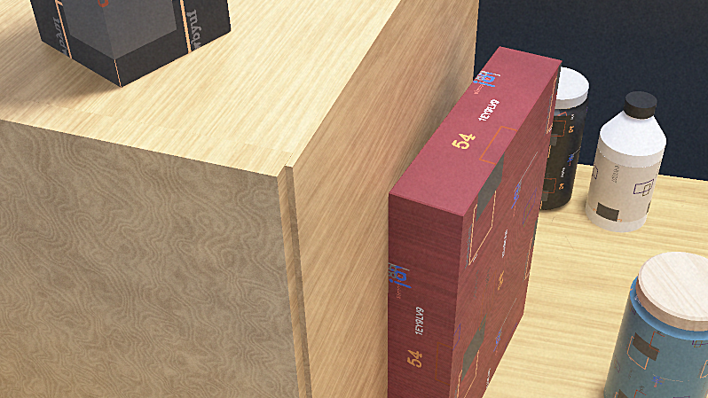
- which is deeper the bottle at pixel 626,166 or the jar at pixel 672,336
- the bottle
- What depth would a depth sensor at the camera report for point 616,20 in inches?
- 47 inches
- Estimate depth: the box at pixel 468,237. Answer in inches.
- 22 inches
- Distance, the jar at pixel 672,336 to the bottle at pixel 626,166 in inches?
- 10 inches
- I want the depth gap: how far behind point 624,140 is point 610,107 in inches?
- 17 inches
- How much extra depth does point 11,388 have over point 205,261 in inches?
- 6 inches
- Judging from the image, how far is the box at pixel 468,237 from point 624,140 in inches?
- 15 inches
